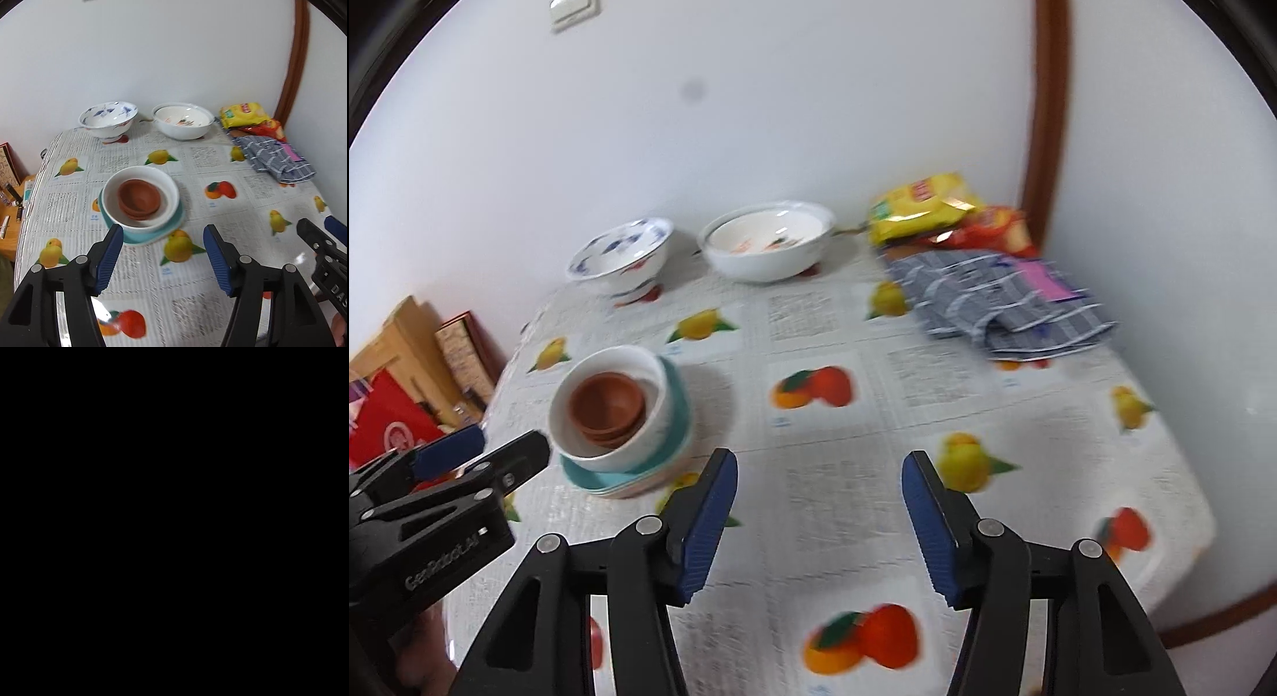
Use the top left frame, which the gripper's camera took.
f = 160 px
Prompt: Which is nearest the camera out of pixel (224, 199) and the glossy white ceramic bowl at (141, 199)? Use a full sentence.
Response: Comparing pixel (224, 199) with the glossy white ceramic bowl at (141, 199), the nearer to the camera is the glossy white ceramic bowl at (141, 199).

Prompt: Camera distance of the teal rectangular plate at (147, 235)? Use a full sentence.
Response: From the viewpoint of this photo, the teal rectangular plate at (147, 235) is 24.1 cm away.

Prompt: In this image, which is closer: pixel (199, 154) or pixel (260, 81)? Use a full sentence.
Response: Looking at pixel (199, 154) and pixel (260, 81), the camera sits closer to pixel (199, 154).

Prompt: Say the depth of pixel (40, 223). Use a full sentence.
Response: Pixel (40, 223) sits 25.2 cm from the camera.

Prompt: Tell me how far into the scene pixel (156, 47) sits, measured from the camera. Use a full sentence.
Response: In this image, the depth of pixel (156, 47) is roughly 41.1 cm.

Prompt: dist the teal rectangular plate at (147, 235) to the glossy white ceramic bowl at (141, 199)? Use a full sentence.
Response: Measured point to point, the teal rectangular plate at (147, 235) and the glossy white ceramic bowl at (141, 199) are 6.1 cm apart.

